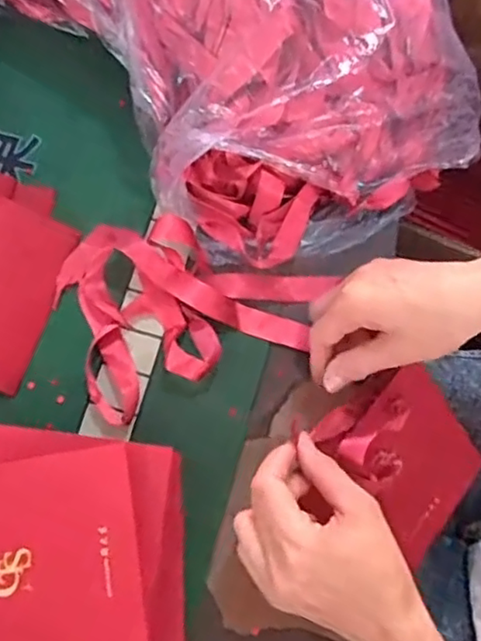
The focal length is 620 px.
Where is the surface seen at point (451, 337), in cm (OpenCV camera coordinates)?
(12.9, 0.9, 38.1)

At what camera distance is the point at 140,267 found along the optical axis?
0.473 metres

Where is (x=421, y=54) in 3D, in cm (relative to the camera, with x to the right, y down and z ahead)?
(13.3, -19.6, 43.6)

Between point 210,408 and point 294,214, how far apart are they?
166 millimetres

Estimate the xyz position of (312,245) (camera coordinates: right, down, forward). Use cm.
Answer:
(5.7, -6.2, 48.8)

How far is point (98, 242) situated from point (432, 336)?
0.263 metres

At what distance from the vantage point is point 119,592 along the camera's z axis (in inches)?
16.17

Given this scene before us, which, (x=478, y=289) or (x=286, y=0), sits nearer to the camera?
(x=478, y=289)

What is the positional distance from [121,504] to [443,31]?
16.30 inches

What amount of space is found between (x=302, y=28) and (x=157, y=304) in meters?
0.233

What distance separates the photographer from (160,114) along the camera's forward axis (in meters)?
0.452

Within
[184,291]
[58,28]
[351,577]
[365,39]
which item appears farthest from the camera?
[58,28]

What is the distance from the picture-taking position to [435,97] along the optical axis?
44.8 centimetres

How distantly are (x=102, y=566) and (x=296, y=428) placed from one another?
0.568 feet

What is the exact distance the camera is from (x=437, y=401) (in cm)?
45.8

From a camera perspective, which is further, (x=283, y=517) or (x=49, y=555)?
(x=49, y=555)

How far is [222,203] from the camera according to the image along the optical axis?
0.481 m

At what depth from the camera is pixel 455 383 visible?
1.690 ft

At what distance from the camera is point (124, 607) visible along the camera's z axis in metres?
0.408

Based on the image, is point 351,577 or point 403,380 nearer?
point 351,577

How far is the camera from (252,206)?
0.482 m

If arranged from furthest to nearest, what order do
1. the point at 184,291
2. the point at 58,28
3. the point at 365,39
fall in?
the point at 58,28, the point at 184,291, the point at 365,39

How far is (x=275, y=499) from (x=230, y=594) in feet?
0.461
